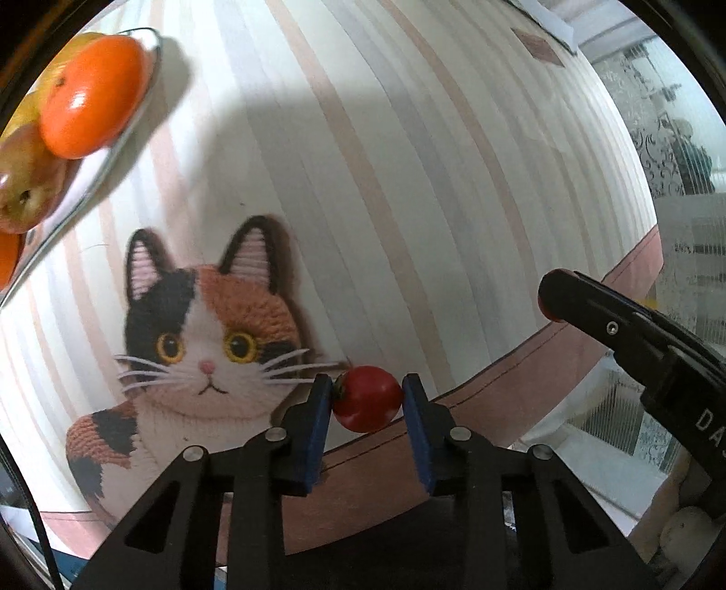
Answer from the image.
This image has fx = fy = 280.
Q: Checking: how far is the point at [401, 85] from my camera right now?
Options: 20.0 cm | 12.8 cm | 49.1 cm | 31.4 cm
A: 12.8 cm
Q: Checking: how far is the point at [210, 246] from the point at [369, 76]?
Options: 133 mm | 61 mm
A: 133 mm
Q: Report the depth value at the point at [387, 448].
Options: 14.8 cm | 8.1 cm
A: 14.8 cm
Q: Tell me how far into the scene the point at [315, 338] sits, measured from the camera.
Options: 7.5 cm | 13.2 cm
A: 13.2 cm
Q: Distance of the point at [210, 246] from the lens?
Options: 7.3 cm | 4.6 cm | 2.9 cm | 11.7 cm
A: 11.7 cm
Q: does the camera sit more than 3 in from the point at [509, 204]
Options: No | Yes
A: Yes
